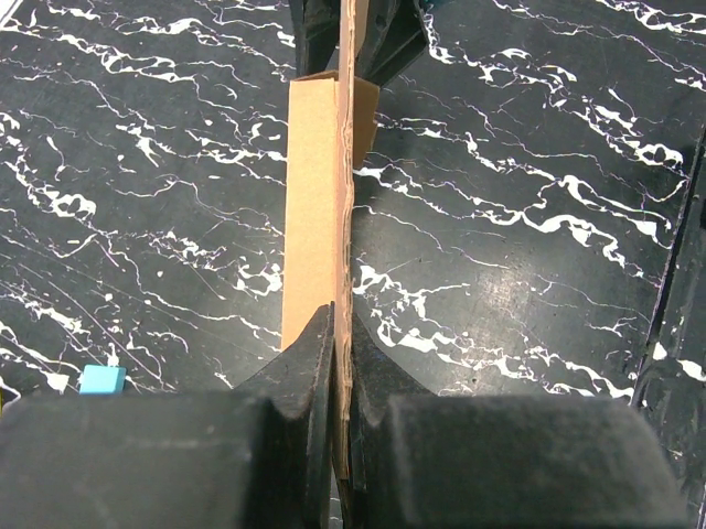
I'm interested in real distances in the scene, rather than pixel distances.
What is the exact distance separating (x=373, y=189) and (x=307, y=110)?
0.477 ft

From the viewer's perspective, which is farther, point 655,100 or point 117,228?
point 655,100

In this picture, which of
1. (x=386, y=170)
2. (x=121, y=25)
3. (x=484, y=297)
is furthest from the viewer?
(x=121, y=25)

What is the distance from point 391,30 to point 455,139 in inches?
5.87

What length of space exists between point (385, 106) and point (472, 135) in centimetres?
8.9

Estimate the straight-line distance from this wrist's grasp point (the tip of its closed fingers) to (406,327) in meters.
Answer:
0.23

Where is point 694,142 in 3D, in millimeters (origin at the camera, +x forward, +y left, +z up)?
(410, -335, 120)

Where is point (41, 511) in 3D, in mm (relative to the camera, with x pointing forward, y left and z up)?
(28, 20, -16)

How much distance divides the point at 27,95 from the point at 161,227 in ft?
0.69

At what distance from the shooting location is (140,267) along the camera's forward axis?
386mm

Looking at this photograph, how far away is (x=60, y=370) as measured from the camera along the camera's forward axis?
1.196 ft

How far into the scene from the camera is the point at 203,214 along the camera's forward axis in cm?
39.8

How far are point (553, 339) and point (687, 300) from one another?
0.420 feet

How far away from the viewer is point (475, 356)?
0.36 m

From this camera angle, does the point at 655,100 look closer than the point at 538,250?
No

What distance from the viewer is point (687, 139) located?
0.41 m

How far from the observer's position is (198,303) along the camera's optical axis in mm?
377

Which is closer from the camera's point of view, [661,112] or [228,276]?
[228,276]

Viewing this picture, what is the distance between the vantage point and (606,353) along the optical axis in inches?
14.29

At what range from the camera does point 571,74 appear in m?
0.43

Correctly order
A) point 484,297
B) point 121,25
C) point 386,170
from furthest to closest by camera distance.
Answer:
point 121,25, point 386,170, point 484,297

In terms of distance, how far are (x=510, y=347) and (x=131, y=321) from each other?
1.070 feet

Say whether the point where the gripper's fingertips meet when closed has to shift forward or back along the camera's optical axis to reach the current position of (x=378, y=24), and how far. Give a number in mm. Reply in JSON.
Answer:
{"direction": "forward", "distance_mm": 123}

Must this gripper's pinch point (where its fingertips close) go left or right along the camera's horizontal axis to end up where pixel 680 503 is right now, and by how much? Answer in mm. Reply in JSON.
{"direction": "right", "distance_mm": 25}

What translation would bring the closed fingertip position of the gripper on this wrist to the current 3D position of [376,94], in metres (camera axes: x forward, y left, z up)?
(0.166, -0.025, 0.145)

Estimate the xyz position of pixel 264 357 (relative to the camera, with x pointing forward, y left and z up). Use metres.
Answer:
(0.365, 0.068, -0.076)

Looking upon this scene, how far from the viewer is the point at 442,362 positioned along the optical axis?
0.36 meters
